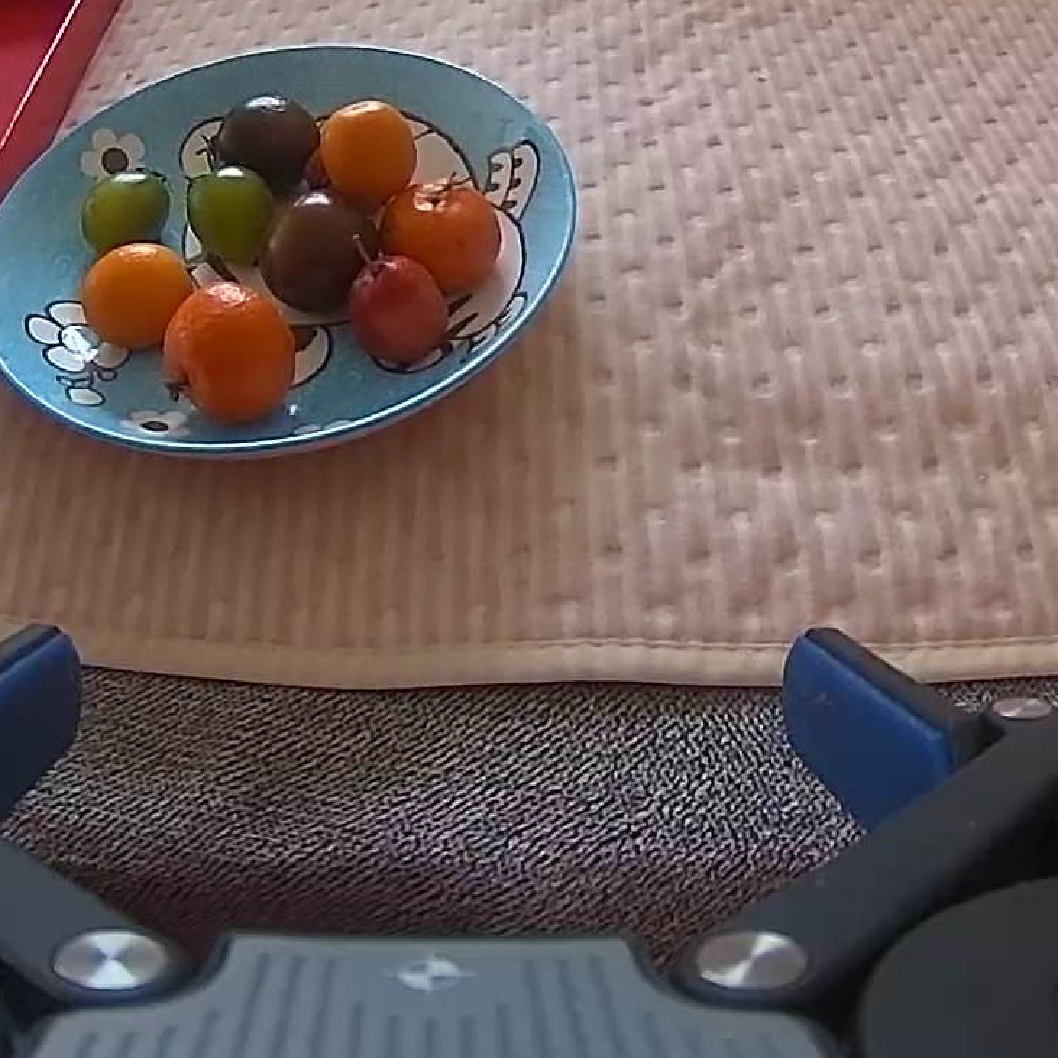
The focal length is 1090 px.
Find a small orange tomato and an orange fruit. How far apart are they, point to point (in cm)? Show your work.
Small orange tomato: pixel (446, 225), depth ≈ 33.8 cm
Orange fruit: pixel (132, 284), depth ≈ 33.8 cm
Offset in the image plane ≈ 10.2 cm
Depth offset = 33.8 − 33.8 = 0.0 cm
Total distance = √(offset in the image plane² + depth offset²) = √(10.2² + 0.0²) = 10.2 cm
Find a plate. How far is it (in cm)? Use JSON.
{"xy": [471, 128], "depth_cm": 39.4}
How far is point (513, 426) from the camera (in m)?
0.319
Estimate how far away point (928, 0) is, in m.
0.478
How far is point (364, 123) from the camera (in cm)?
34.6
